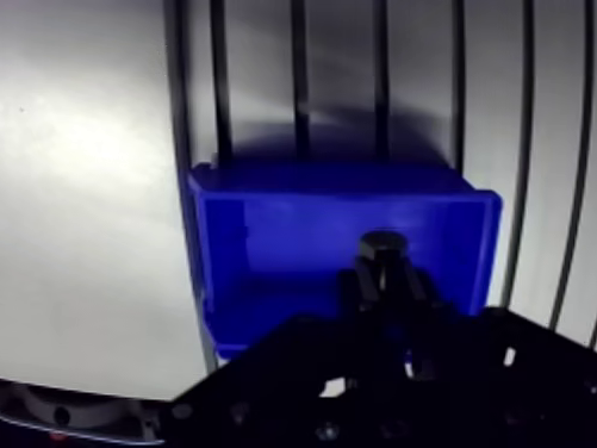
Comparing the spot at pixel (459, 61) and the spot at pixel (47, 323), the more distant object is the spot at pixel (47, 323).
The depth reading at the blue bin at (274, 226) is 0.305 m.
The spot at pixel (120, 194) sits 0.289 m from the camera.
